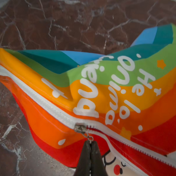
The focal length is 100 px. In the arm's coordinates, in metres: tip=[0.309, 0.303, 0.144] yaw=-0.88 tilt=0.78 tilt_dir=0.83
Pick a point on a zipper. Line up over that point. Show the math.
Zipper: at (43, 100)
Where the gripper would land: (96, 131)
Offset right in the image: about -0.046 m
Offset up in the image: about 0.040 m
Image right, in the arm's axes = (cos(yaw), sin(yaw)) = (cos(-0.88), sin(-0.88)) = (0.637, -0.771)
Image up, in the arm's axes = (-sin(yaw), cos(yaw)) = (0.771, 0.637)
Move = offset right * image right + offset up * image up = -0.046 * (0.637, -0.771) + 0.040 * (0.771, 0.637) = (0.002, 0.061) m
Target = tip + move = (0.309, 0.303) + (0.002, 0.061) = (0.311, 0.364) m
Length of the move = sqrt(0.002^2 + 0.061^2) = 0.061 m
Lined up to begin with (within 0.02 m)? 0.061 >= 0.02, so no
